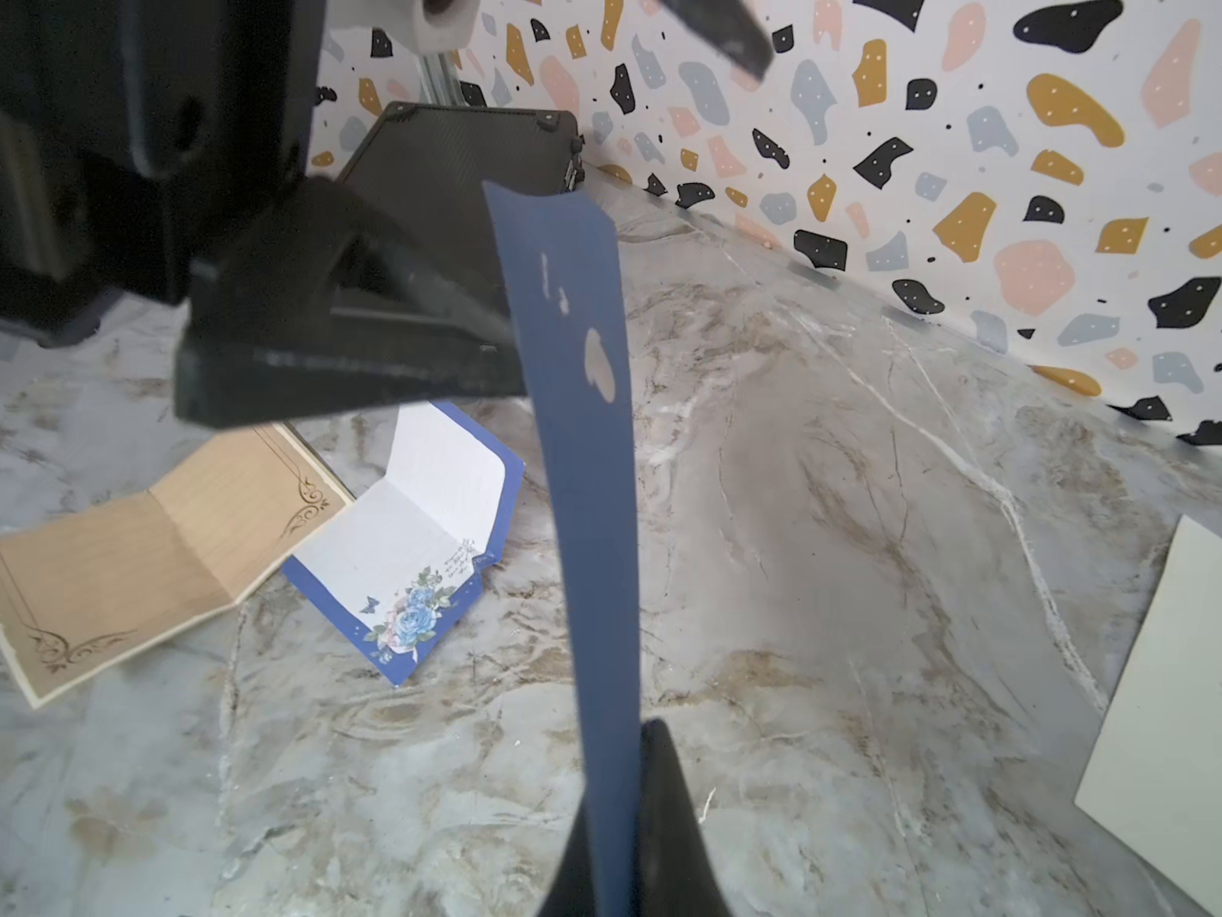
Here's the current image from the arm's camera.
Query: From this vantage point, how far off is the white blue-edged card at column 388, row 571?
Result: 0.341 meters
Query: Exceeds 0.25 meters in width: the white blue-edged card at column 388, row 571? True or false?
Result: false
